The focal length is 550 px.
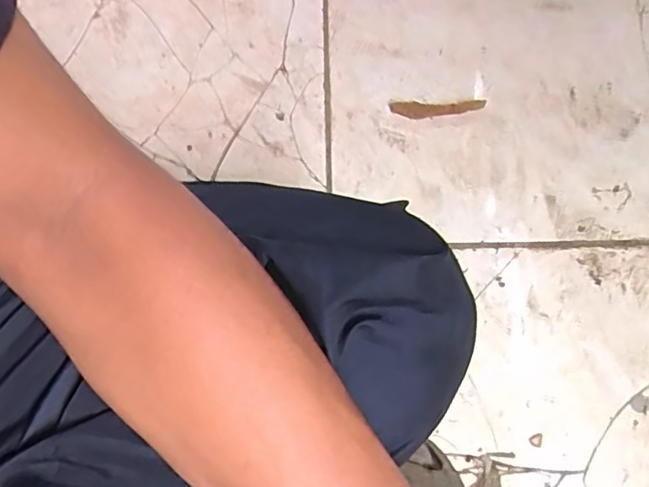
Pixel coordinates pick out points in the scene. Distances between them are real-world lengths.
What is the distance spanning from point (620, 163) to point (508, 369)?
0.235 m

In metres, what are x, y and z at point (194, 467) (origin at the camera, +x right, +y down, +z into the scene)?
(-0.056, 0.095, 0.236)

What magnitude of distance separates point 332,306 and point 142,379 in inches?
3.36

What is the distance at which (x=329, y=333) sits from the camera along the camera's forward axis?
25.7cm

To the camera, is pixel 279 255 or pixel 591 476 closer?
pixel 279 255

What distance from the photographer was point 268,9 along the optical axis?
620 millimetres

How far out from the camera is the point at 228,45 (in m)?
0.600

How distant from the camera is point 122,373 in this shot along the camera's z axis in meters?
0.226

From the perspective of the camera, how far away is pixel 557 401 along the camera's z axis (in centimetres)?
45.5

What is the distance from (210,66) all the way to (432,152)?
25.7 cm

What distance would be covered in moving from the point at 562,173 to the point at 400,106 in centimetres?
17.2

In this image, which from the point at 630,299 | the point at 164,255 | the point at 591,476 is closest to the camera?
the point at 164,255

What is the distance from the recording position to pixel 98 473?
28.0 cm

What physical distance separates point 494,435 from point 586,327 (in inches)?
5.00

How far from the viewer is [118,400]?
0.767ft

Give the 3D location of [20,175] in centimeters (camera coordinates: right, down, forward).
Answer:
(-10.3, -2.3, 19.1)

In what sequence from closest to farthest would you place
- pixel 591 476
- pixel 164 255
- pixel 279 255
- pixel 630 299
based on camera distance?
pixel 164 255, pixel 279 255, pixel 591 476, pixel 630 299

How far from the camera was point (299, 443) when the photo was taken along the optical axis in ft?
0.748

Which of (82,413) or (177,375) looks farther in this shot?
(82,413)

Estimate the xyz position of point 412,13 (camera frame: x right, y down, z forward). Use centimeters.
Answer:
(10.0, -25.9, 61.6)

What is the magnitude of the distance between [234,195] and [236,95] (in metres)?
0.284

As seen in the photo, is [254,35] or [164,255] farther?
[254,35]

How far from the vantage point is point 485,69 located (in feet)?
1.882
